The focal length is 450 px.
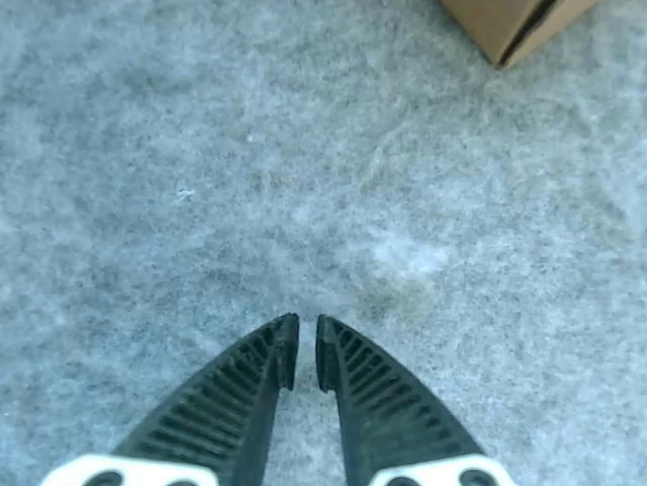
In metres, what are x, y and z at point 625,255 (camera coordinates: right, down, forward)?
(0.086, 0.004, 0.136)

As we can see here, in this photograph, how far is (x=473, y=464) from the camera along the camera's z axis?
7.7 centimetres

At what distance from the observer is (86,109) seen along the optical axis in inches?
5.74

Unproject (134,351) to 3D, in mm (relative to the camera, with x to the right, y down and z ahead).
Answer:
(-59, 32, 135)

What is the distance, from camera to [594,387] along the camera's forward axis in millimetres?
131

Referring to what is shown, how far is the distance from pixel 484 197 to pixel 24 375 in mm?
147

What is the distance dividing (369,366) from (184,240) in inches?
2.78

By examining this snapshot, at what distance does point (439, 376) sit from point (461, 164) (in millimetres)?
64

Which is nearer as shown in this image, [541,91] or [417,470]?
[417,470]

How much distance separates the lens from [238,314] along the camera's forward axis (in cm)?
13.6

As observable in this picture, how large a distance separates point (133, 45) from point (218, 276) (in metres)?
0.081

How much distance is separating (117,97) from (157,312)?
70mm

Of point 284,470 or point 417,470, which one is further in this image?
point 284,470

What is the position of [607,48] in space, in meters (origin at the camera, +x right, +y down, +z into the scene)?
(0.087, -0.063, 0.146)

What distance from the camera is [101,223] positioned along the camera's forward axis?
0.140m

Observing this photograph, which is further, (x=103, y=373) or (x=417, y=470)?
(x=103, y=373)

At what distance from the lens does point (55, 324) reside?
136mm

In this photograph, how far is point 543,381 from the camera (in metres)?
0.132

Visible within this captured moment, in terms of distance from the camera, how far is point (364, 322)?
0.442 feet

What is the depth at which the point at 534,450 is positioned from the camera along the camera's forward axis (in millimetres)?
129
